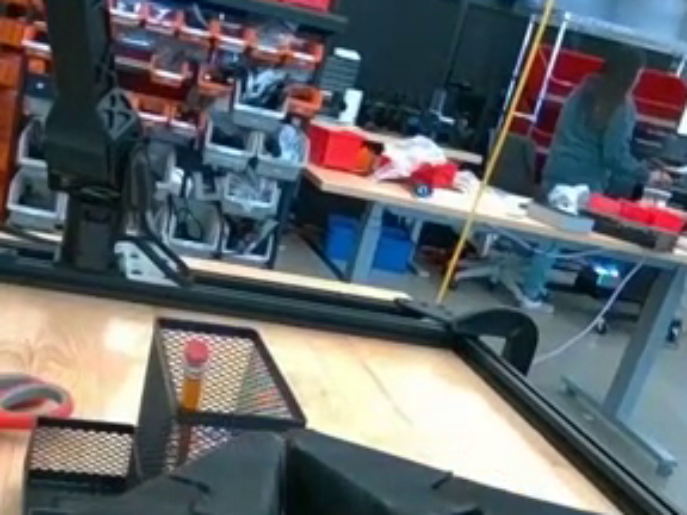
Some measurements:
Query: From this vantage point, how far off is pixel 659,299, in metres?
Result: about 3.03 meters
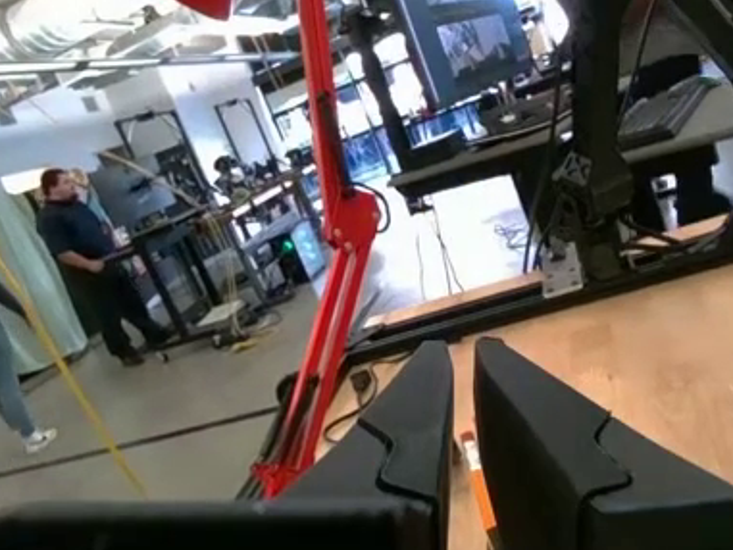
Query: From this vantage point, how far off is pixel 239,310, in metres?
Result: about 4.65 meters
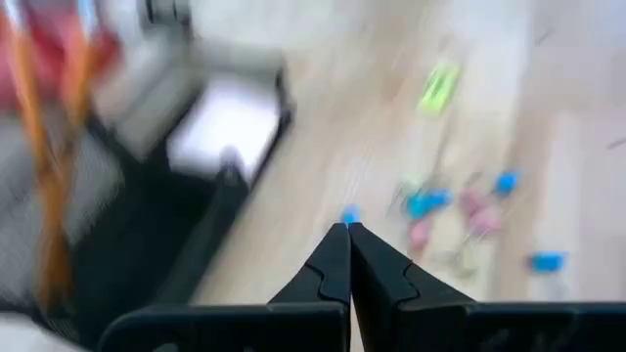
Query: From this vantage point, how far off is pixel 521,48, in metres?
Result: about 0.30 meters
